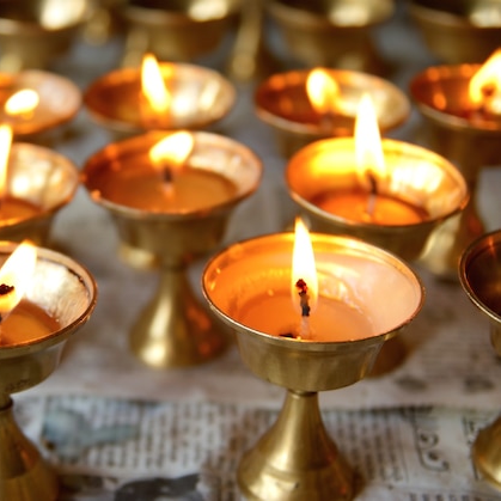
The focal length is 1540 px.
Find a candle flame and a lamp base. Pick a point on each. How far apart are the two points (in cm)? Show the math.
Candle flame: pixel (304, 269), depth ≈ 42.4 cm
Lamp base: pixel (175, 327), depth ≈ 51.5 cm
Gap across the image ≈ 3.8 cm
Depth gap = 51.5 - 42.4 = 9.1 cm
Straight-line distance = √(gap across the image² + depth gap²) = √(3.8² + 9.1²) = 9.9 cm
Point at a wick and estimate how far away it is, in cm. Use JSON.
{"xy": [304, 307], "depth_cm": 42.1}
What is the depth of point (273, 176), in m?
0.64
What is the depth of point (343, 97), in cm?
59.5
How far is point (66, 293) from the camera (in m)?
0.43
